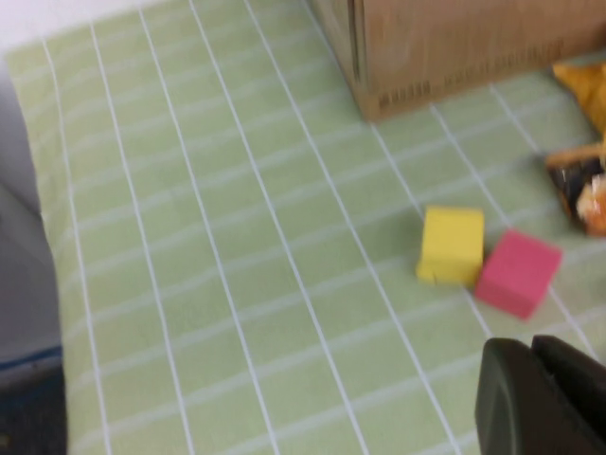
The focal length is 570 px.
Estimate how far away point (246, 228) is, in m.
0.44
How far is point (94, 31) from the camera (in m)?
0.58
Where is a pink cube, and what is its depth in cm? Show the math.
Location: (518, 273)
Opposite edges: (500, 308), (534, 237)
Size in the image = sqrt((534 - 500)^2 + (308 - 237)^2) = 79 px
Real size ≈ 5.0 cm
Depth = focal length * real size / size in the image = 570 * 5.0 / 79 = 36.1 cm
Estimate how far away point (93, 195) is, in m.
0.47
